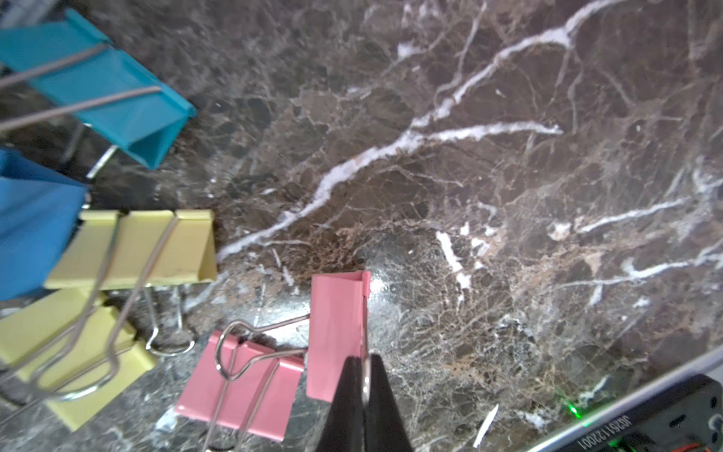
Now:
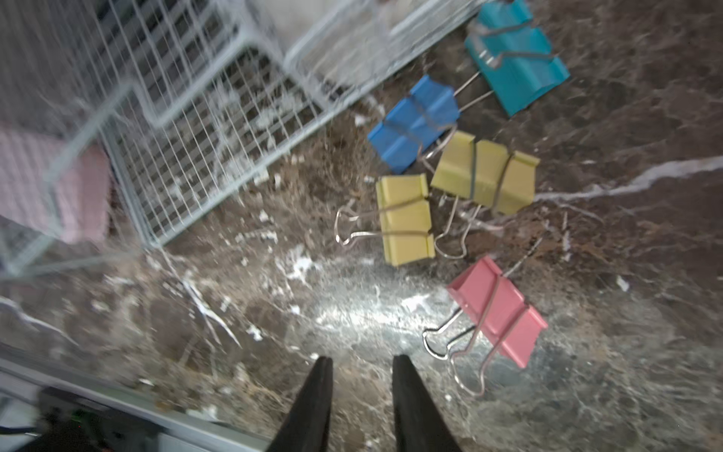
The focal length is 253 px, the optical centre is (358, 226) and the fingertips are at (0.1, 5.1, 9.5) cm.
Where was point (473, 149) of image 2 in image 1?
[116, 231]
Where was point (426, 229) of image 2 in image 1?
[130, 337]
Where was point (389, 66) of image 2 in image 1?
out of view
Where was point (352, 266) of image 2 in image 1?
[61, 426]
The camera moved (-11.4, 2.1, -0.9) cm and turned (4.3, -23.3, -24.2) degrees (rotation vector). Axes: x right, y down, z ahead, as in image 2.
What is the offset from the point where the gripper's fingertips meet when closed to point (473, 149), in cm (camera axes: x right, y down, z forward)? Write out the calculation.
Match in image 1: (116, 231)
Lens distortion: small
Without the rotation = (116, 231) rotated by (-4.3, 23.3, 24.2) degrees = (273, 188)
Disparity in x = 273 - 473 = -200 px
Pixels from centre = 273 - 358 = -85 px
Depth = (focal length * move right - pixels from centre * move ahead) / disparity = (253 * (-11.4) - (-85) * (-0.9)) / (-200) = (-2884.2 - 76.5) / (-200) = -2960.7 / (-200) = 14.8 cm
Right of the camera ≈ 6.7 cm
Down from the camera ≈ -4.2 cm
From the fingertips = (right, down, depth) - fingertips = (6.7, -4.2, 14.8) - (0.1, 5.1, 9.5) = (6.6, -9.3, 5.3) cm
Is that point where the fingertips would close? no
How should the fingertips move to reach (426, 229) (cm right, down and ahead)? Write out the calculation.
Match in image 1: (130, 337)
Lens distortion: small
Without the rotation = (130, 337) rotated by (-4.3, 23.3, 24.2) degrees = (247, 267)
Disparity in x = 247 - 426 = -179 px
Pixels from centre = 247 - 358 = -111 px
Depth = (focal length * move right - pixels from centre * move ahead) / disparity = (253 * (-11.4) - (-111) * (-0.9)) / (-179) = (-2884.2 - 99.9) / (-179) = -2984.1 / (-179) = 16.7 cm
Right of the camera = (x - centre x) * depth / focal length = (426 - 358) * 16.7 / 253 = 4.5 cm
Down from the camera = (y - centre y) * depth / focal length = (229 - 226) * 16.7 / 253 = 0.2 cm
From the fingertips = (right, down, depth) - fingertips = (4.5, 0.2, 16.7) - (0.1, 5.1, 9.5) = (4.4, -4.9, 7.2) cm
Is that point where the fingertips would close? no
